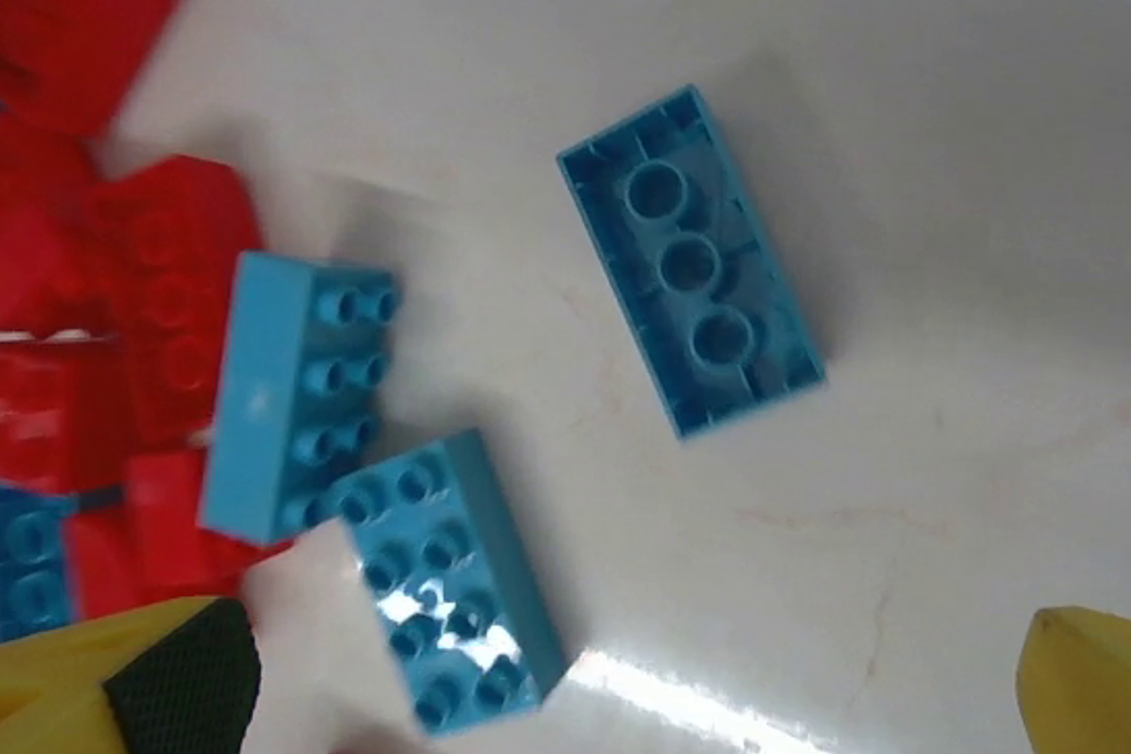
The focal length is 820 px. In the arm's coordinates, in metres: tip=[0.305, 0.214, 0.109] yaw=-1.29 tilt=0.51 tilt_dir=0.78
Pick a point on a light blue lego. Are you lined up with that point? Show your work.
Light blue lego: at (444, 564)
Where the gripper would land: (736, 488)
Offset right in the image ≈ -0.063 m
Offset up in the image ≈ -0.017 m
Image right, in the arm's axes = (cos(yaw), sin(yaw)) = (cos(-1.29), sin(-1.29)) = (0.277, -0.961)
Image up, in the arm's axes = (-sin(yaw), cos(yaw)) = (0.961, 0.277)
Move = offset right × image right + offset up × image up = -0.063 × (0.277, -0.961) + (-0.017) × (0.961, 0.277) = (-0.034, 0.056) m
Target = tip + move = (0.305, 0.214) + (-0.034, 0.056) = (0.271, 0.270) m
Distance to move = √((-0.034)² + 0.056²) = 0.066 m
Lined up (within 0.02 m)? 0.066 ≥ 0.02, so no
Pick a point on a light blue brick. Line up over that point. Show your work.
Light blue brick: at (670, 214)
Where the gripper would land: (736, 488)
Offset right in the image ≈ -0.012 m
Offset up in the image ≈ 0.059 m
Image right, in the arm's axes = (cos(yaw), sin(yaw)) = (cos(-1.29), sin(-1.29)) = (0.277, -0.961)
Image up, in the arm's axes = (-sin(yaw), cos(yaw)) = (0.961, 0.277)
Move = offset right × image right + offset up × image up = -0.012 × (0.277, -0.961) + 0.059 × (0.961, 0.277) = (0.053, 0.028) m
Target = tip + move = (0.305, 0.214) + (0.053, 0.028) = (0.358, 0.242) m
Distance to move = √(0.053² + 0.028²) = 0.060 m
Lined up before moving (within 0.02 m)? 0.060 ≥ 0.02, so no
